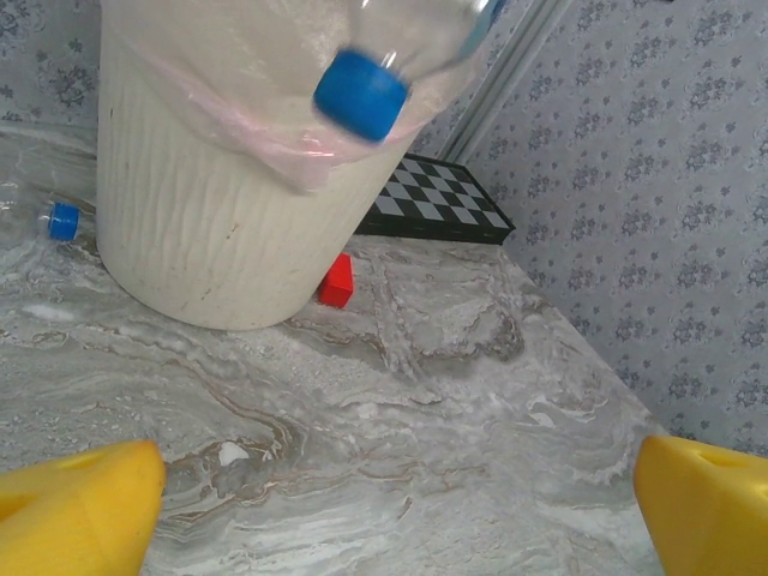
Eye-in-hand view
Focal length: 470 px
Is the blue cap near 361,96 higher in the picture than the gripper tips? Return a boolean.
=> true
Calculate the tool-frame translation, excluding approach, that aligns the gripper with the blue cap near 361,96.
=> 1.2 centimeters to the left, 6.2 centimeters up
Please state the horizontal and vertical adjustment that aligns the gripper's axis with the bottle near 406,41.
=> 0.5 centimeters to the right, 8.3 centimeters up
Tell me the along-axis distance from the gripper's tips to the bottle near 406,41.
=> about 22.2 centimeters
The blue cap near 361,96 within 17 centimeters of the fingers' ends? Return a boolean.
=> true
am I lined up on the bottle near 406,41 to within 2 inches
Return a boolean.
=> false
